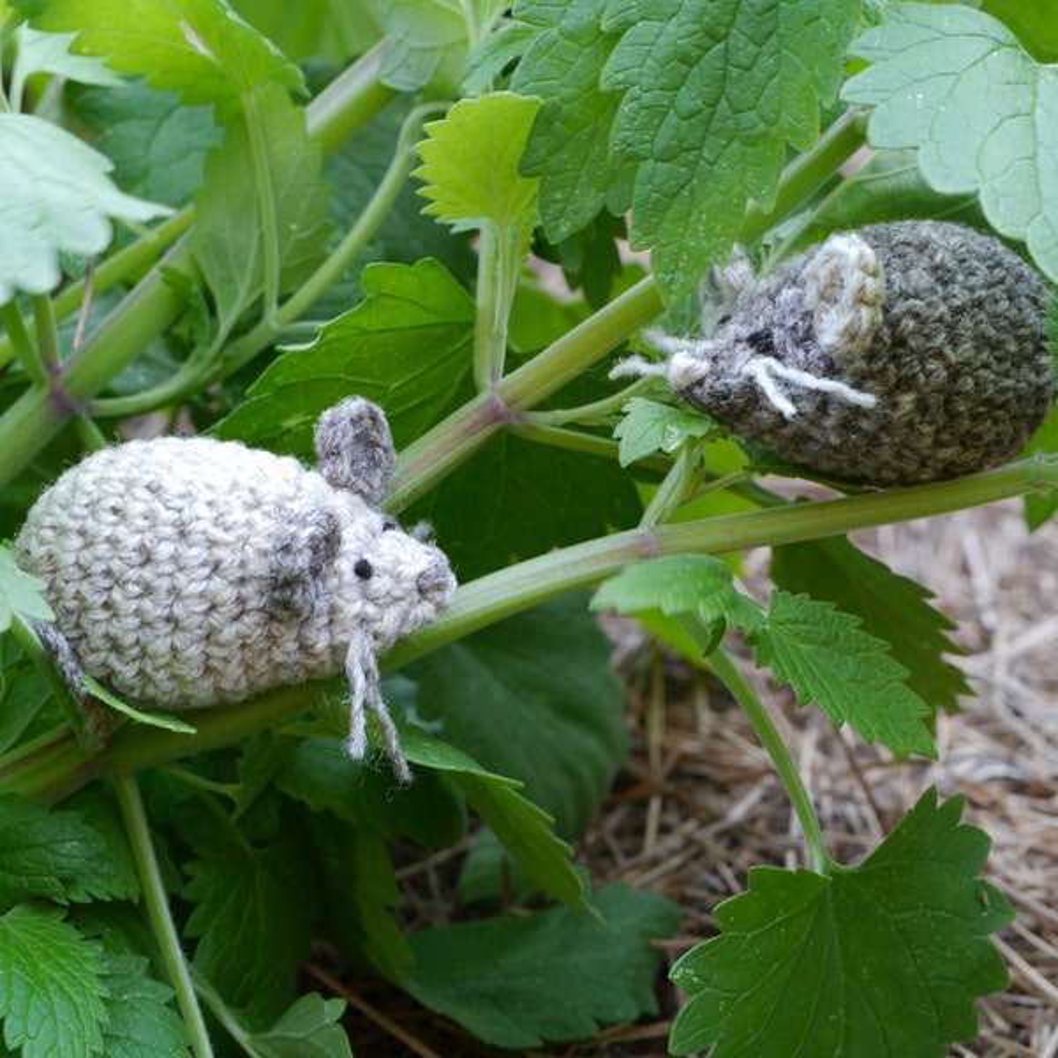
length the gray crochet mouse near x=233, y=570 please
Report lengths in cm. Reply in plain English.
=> Based on the photo, the length of the gray crochet mouse near x=233, y=570 is estimated at 6.7 cm.
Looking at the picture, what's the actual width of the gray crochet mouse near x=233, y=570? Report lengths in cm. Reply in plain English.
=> Measured across, the gray crochet mouse near x=233, y=570 comes to 4.1 cm.
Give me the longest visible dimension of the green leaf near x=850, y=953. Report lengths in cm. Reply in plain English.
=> The true length of the green leaf near x=850, y=953, not its pixel size, is 5.9 cm.
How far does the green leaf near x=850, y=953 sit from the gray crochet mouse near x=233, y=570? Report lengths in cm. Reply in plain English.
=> Measured in 3D, the distance from the gray crochet mouse near x=233, y=570 to the green leaf near x=850, y=953 is 12.5 cm.
